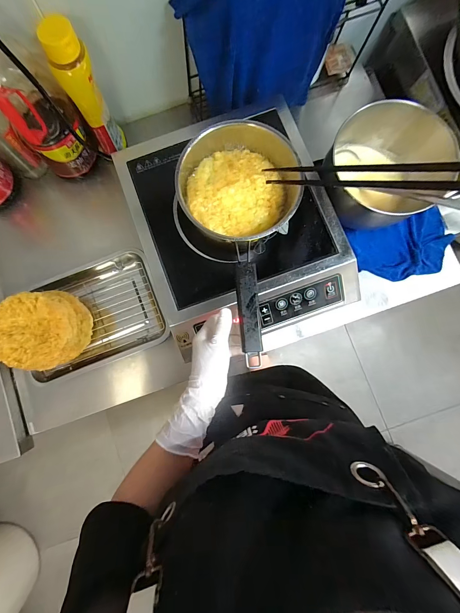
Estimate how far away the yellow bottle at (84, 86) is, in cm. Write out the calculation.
Opposite edges: (47, 14), (110, 156)
Real span ≈ 28.7 cm
Span in pixels = sqrt((110 - 47)^2 + (156 - 14)^2) = 155 px
Focal length ≈ 280 px
Distance = focal length * real span / span in pixels = 280 * 28.7 / 155 = 51.8 cm
